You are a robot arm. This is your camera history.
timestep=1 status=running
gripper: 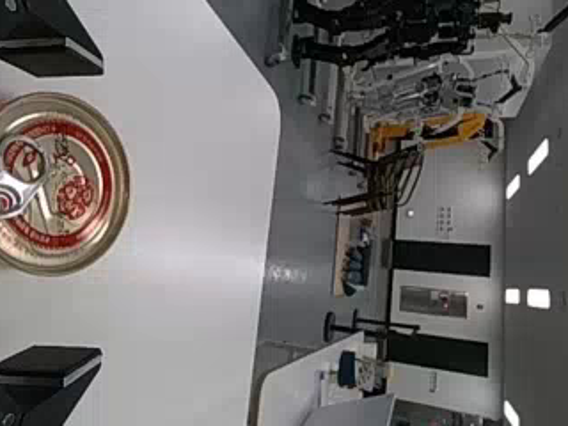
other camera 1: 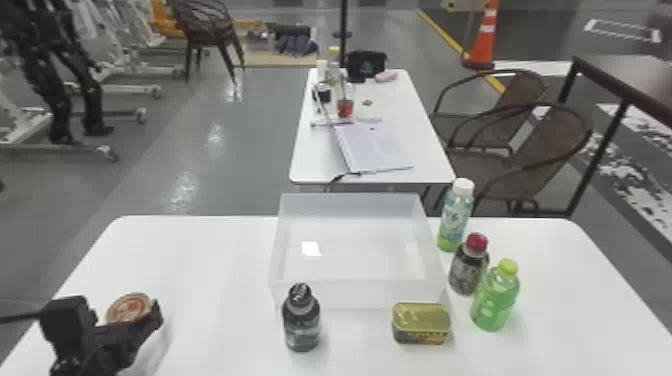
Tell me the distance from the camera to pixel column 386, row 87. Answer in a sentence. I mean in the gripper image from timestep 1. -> The estimated depth of pixel column 386, row 87 from the camera is 4.2 meters.
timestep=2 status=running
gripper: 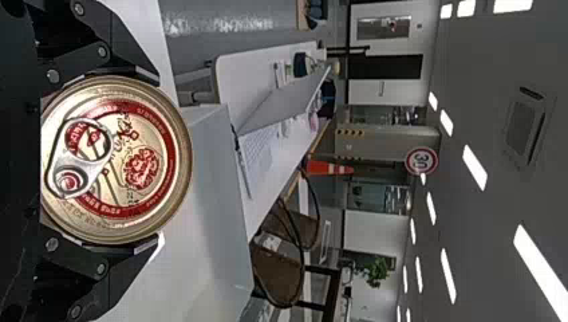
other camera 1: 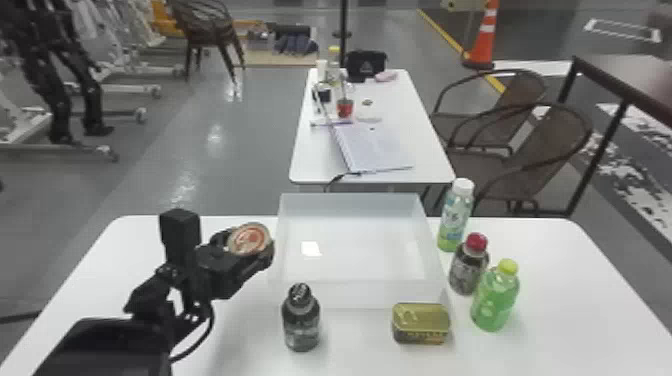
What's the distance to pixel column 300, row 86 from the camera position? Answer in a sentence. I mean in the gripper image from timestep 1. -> The camera sees pixel column 300, row 86 at a depth of 3.2 meters.
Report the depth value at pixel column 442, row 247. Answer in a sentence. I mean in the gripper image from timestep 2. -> Pixel column 442, row 247 lies at roughly 6.1 meters from the camera.
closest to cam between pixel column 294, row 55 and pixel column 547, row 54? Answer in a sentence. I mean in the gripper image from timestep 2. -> For pixel column 294, row 55 versus pixel column 547, row 54, closer to the camera is pixel column 294, row 55.
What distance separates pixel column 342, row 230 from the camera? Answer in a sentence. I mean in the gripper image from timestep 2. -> Looking through the camera, pixel column 342, row 230 is about 10.3 meters away.
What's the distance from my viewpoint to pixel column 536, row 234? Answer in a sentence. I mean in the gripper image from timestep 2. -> In camera coordinates, pixel column 536, row 234 has a depth of 2.9 meters.
